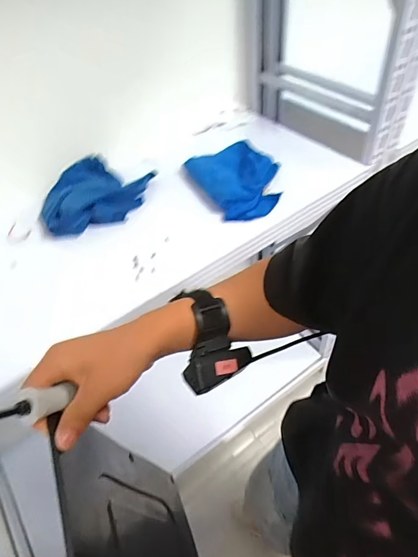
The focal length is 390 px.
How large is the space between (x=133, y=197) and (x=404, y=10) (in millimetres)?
579

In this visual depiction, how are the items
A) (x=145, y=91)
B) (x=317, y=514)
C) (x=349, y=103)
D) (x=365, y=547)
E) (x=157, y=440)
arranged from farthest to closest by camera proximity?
(x=157, y=440), (x=145, y=91), (x=349, y=103), (x=317, y=514), (x=365, y=547)

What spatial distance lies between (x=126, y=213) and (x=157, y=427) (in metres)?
0.732

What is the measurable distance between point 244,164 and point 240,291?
47.6cm

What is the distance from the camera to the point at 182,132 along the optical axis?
1.257 meters

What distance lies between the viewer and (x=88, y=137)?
1.201m

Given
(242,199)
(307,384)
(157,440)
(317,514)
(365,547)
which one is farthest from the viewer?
(307,384)

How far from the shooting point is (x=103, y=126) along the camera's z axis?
3.857 ft

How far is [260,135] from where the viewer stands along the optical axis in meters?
1.012

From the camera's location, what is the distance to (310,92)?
0.907 m

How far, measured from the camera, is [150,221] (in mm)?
814

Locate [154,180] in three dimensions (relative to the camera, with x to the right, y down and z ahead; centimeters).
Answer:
(-12.0, -21.7, 86.3)

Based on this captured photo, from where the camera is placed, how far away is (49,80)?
942mm

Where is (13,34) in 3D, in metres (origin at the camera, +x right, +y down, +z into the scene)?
(-0.375, -0.468, 0.750)

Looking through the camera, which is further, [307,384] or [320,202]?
[307,384]

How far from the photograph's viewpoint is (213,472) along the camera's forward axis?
4.406ft

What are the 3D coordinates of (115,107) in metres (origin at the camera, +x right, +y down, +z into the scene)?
(-0.265, -0.485, 1.109)

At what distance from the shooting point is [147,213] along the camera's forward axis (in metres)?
0.829

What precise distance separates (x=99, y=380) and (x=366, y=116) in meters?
0.784

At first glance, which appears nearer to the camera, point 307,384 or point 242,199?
point 242,199

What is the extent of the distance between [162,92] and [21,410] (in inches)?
38.98

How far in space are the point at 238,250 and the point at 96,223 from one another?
0.944ft

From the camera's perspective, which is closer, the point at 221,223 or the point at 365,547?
the point at 365,547
